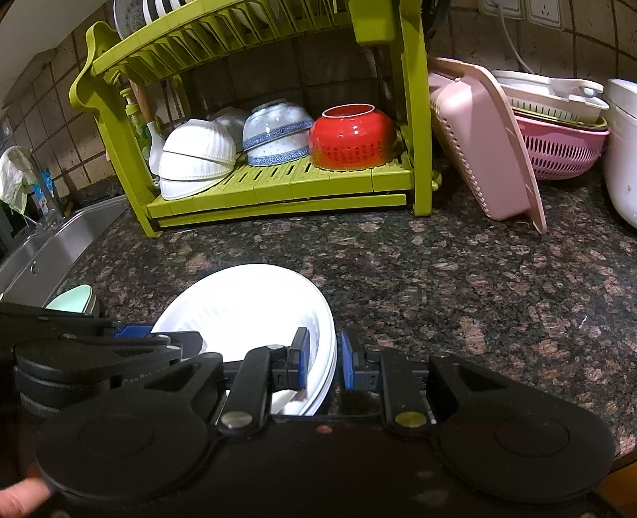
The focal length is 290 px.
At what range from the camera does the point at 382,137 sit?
0.322 m

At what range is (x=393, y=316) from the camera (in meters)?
0.238

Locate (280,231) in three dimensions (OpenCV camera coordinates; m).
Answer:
(-0.056, -0.038, 0.366)

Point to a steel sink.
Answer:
(60,247)

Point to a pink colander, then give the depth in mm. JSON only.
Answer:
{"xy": [557, 148], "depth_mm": 278}

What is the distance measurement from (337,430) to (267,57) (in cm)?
61.4

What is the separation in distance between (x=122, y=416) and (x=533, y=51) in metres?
0.717

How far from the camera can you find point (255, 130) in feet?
1.279

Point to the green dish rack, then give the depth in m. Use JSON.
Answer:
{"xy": [279, 199], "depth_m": 0.358}

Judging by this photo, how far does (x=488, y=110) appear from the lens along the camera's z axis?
8.64 inches

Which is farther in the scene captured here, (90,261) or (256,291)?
(90,261)

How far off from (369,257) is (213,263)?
183mm

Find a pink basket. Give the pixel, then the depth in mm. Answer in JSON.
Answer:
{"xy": [478, 140], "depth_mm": 243}

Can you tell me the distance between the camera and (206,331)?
7.26 inches

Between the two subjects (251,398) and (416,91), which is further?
(416,91)

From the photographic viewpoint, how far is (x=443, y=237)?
0.304m

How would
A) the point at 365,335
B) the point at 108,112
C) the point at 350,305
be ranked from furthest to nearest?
the point at 108,112 → the point at 350,305 → the point at 365,335

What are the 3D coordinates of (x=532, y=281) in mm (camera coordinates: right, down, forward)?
(196, 18, 233)

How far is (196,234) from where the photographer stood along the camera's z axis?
404 mm

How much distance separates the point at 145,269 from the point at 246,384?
368mm

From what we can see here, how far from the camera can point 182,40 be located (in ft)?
0.896
